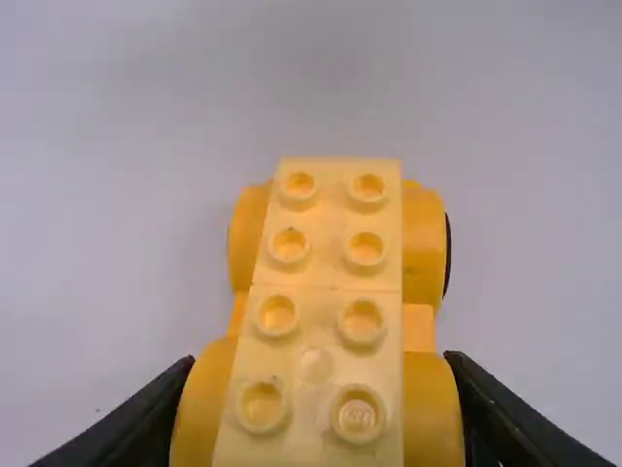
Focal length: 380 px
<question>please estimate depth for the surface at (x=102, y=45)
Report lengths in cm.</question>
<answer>Approx. 21.1 centimeters.</answer>
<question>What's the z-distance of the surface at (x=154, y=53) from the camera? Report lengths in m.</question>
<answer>Approx. 0.202 meters.</answer>
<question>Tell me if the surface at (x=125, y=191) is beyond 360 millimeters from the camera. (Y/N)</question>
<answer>N.</answer>
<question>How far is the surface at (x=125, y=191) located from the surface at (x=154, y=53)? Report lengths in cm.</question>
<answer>Approx. 9.6 centimeters.</answer>
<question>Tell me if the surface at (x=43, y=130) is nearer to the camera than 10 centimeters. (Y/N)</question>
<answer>N.</answer>
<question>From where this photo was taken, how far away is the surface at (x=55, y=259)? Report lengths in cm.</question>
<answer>Approx. 13.5 centimeters.</answer>
